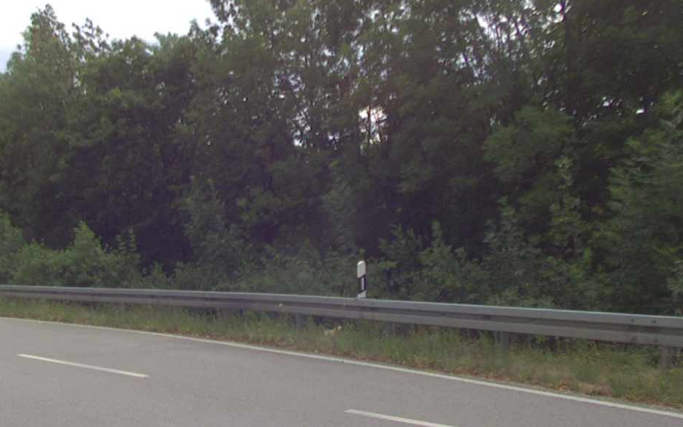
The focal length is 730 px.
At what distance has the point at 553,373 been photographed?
338 inches

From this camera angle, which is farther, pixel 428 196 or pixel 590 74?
pixel 428 196

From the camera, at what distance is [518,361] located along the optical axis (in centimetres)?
931

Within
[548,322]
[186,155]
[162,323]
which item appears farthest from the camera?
[186,155]

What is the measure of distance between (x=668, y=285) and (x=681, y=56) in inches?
251

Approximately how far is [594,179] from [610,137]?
87 cm

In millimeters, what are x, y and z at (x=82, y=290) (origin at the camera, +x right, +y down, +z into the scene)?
(-6166, 1767, 16533)

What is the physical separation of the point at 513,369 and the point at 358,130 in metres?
14.8

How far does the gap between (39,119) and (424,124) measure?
18069 mm

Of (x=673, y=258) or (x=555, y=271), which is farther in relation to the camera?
(x=555, y=271)

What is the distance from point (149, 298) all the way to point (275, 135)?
10246mm

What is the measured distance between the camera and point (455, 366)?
9.24 m

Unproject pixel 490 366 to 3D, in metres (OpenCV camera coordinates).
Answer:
(1.75, 1.81, 9.18)

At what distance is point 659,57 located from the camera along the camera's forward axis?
16.0 metres

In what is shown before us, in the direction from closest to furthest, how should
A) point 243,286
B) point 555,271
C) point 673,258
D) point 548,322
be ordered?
1. point 548,322
2. point 673,258
3. point 555,271
4. point 243,286

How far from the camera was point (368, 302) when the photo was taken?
11.2 m

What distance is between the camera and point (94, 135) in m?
25.3

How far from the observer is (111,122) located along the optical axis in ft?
79.5

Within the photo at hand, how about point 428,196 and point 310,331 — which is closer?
point 310,331

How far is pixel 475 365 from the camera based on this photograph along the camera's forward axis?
927 cm

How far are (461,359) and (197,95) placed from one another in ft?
68.1

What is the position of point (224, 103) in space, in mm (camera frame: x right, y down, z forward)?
(-4057, -3700, 24853)

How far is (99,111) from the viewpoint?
25631mm
